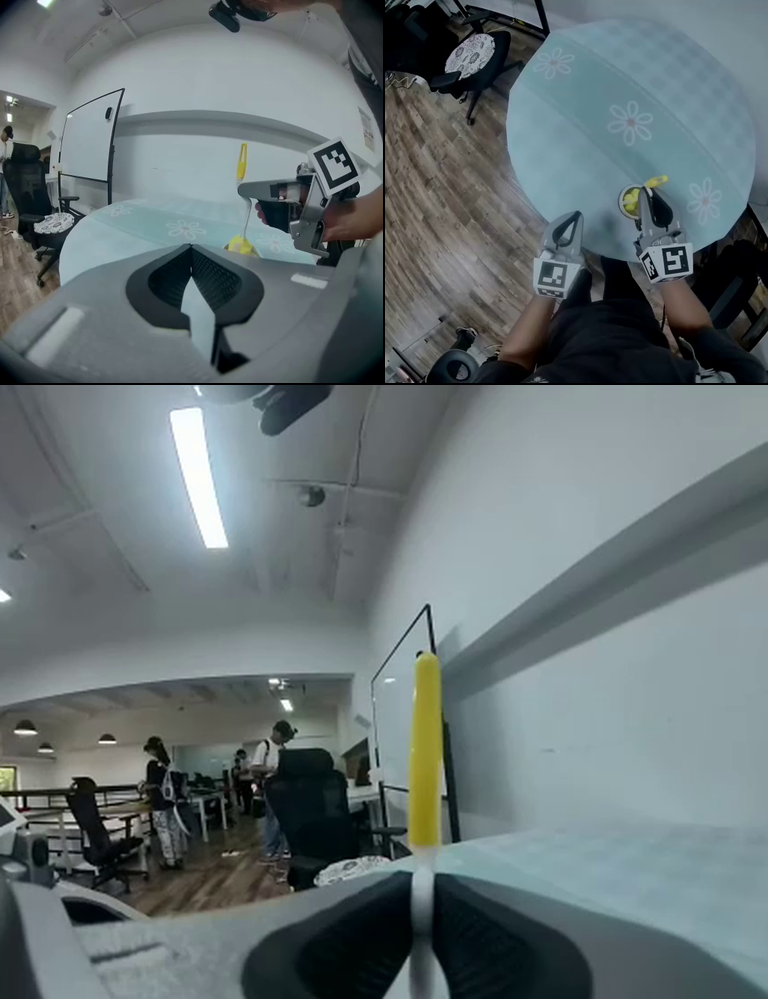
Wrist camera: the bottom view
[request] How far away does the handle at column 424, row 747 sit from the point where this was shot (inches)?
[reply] About 4.2 in from the camera.
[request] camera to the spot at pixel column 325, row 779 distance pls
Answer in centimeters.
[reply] That's 164.8 cm.
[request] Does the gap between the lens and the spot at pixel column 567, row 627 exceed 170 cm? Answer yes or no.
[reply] no
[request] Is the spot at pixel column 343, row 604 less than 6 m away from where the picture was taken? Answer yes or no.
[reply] yes
